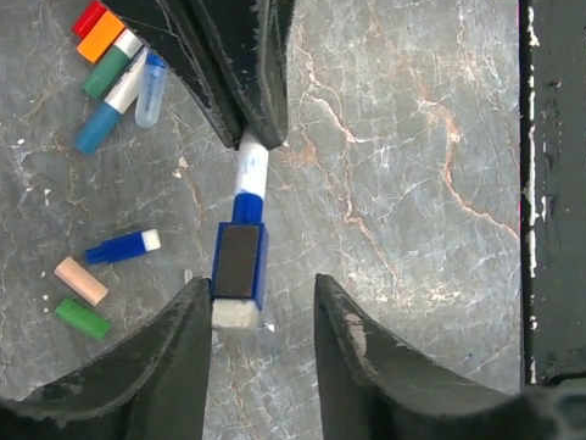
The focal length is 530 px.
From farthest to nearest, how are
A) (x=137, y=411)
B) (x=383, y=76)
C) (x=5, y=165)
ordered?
(x=383, y=76) > (x=5, y=165) > (x=137, y=411)

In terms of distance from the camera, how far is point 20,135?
28.9cm

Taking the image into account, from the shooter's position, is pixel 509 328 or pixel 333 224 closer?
pixel 333 224

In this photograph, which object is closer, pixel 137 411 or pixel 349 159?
pixel 137 411

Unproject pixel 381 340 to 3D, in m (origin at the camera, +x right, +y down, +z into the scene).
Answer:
(0.016, 0.022, 0.098)

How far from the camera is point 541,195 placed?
338 mm

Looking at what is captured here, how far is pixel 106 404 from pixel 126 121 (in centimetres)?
25.5

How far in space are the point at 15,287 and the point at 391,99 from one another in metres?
0.246

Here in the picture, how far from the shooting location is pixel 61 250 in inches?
11.63

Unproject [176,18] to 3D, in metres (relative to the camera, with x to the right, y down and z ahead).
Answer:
(-0.025, -0.043, 0.111)

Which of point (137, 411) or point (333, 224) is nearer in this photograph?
point (137, 411)

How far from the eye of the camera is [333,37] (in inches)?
12.34

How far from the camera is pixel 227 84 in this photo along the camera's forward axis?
5.37 inches

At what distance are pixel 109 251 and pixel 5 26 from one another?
0.138m

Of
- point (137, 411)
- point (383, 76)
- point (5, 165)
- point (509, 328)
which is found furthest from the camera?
point (509, 328)

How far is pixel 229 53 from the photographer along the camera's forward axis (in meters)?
0.120

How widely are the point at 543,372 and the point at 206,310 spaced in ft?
0.960

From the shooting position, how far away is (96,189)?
0.297 m

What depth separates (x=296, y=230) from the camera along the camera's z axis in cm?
31.6

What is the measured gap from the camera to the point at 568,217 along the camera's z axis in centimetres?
34.1

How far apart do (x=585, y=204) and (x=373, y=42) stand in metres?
0.170

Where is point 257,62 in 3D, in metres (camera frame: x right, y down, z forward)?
(-0.008, -0.037, 0.123)

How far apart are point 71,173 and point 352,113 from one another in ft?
0.550
